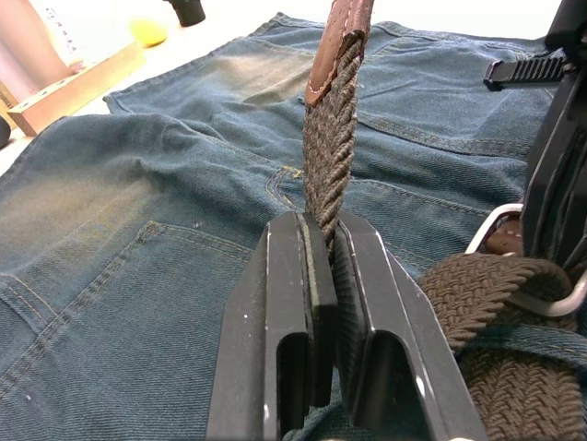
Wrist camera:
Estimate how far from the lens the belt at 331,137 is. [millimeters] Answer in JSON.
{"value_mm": 83}
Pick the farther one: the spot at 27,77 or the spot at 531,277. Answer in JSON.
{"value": "spot at 27,77"}
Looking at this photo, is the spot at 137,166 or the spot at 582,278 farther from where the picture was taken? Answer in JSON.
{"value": "spot at 137,166"}
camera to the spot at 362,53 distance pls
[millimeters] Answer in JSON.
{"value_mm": 83}
